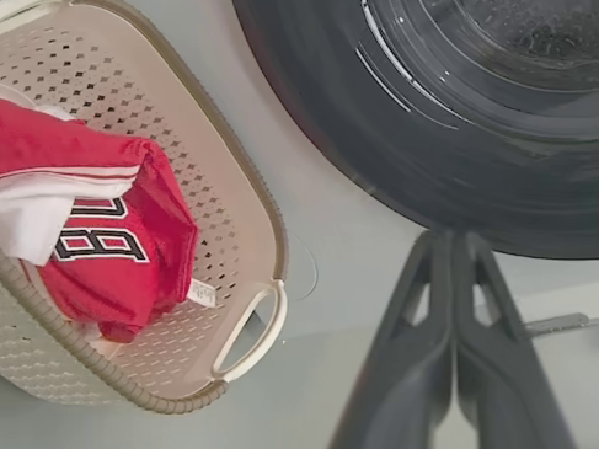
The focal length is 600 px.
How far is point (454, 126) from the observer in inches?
17.85

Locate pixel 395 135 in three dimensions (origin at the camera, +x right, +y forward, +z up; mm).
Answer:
(75, 463, 69)

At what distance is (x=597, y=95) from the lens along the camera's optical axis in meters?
0.415

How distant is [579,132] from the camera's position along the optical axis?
1.393 feet

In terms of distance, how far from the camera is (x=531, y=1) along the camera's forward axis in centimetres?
41.1

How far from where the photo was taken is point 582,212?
1.370 feet

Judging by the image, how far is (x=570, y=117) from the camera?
42.7cm

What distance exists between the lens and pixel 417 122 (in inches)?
17.99

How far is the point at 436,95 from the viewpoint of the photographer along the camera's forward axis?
45.1 centimetres

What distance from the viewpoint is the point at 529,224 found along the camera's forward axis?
0.438m
